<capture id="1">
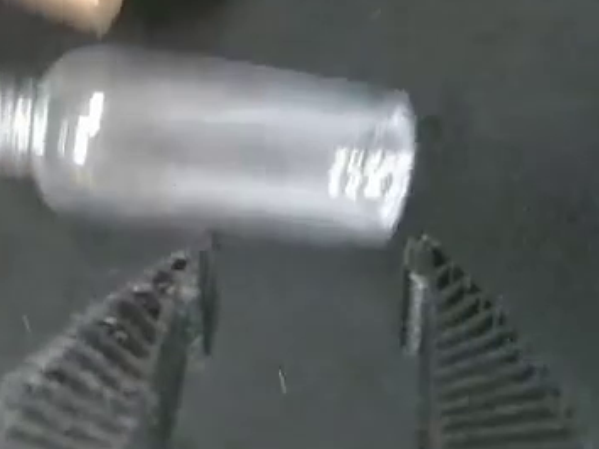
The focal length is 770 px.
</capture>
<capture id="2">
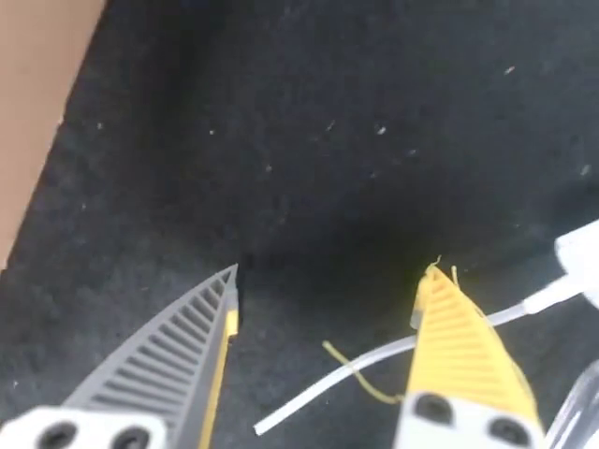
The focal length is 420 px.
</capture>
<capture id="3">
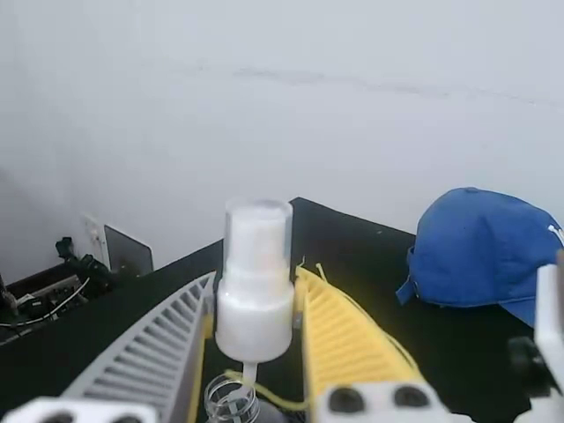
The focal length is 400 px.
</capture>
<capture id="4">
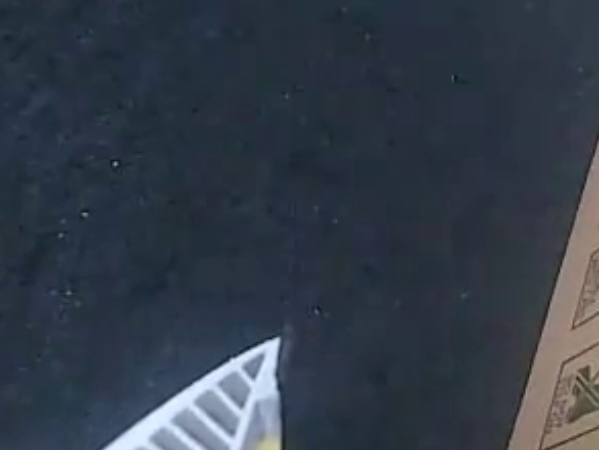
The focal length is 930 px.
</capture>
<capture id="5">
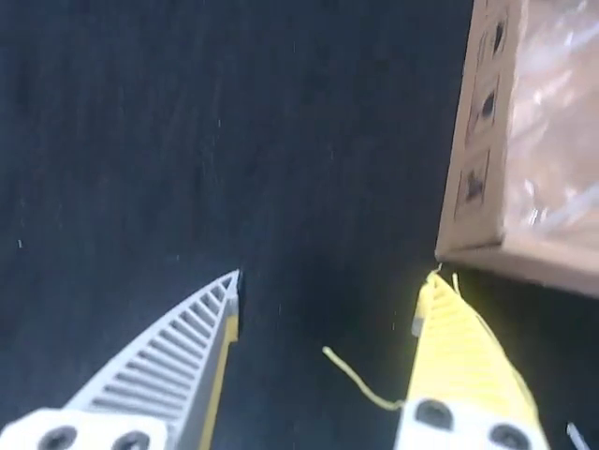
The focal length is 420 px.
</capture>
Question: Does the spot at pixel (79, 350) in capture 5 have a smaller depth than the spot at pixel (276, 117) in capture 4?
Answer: yes

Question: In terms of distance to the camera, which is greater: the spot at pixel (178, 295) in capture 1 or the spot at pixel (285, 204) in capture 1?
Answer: spot at pixel (285, 204) in capture 1

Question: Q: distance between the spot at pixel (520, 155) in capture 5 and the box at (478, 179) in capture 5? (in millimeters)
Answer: 55

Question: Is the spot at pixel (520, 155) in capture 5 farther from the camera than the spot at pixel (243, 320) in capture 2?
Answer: yes

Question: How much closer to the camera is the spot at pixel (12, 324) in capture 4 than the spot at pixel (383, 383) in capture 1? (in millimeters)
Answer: 65

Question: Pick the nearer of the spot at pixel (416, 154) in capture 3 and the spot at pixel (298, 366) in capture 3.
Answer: spot at pixel (298, 366) in capture 3

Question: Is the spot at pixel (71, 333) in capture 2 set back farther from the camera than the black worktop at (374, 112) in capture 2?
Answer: yes

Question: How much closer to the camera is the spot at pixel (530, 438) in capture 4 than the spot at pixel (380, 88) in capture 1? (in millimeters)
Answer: 33

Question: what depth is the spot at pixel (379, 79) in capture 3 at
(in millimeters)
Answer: 650

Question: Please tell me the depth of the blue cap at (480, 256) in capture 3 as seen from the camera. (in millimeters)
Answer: 454

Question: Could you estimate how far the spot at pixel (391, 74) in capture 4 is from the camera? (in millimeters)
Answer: 240

